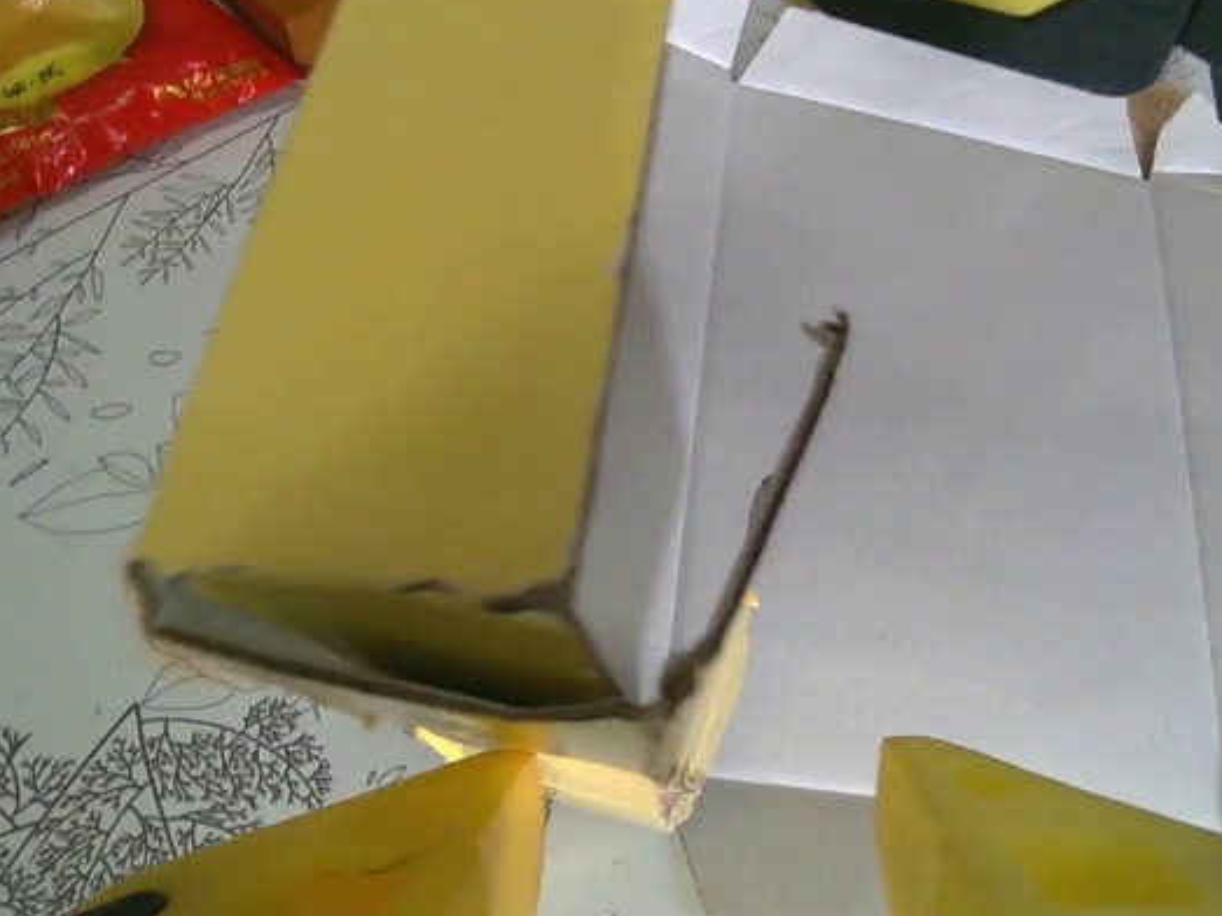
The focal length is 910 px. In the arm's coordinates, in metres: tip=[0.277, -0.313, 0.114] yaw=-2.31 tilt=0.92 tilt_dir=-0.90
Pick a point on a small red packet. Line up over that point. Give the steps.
Small red packet: pixel (197, 66)
Going straight down, the gripper lands at: (613, 838)
Offset right in the picture ≈ -0.105 m
Offset up in the picture ≈ 0.166 m
Picture right, in the arm's axes = (cos(yaw), sin(yaw)) = (cos(-2.31), sin(-2.31)) = (-0.674, -0.739)
Picture up, in the arm's axes = (-sin(yaw), cos(yaw)) = (0.739, -0.674)
Move = offset right * picture right + offset up * picture up = -0.105 * (-0.674, -0.739) + 0.166 * (0.739, -0.674) = (0.193, -0.034) m
Goal = tip + move = (0.277, -0.313) + (0.193, -0.034) = (0.470, -0.347) m
Distance to move = sqrt(0.193^2 + (-0.034)^2) = 0.196 m
Lined up before the move (within 0.02 m)? 0.196 >= 0.02, so no
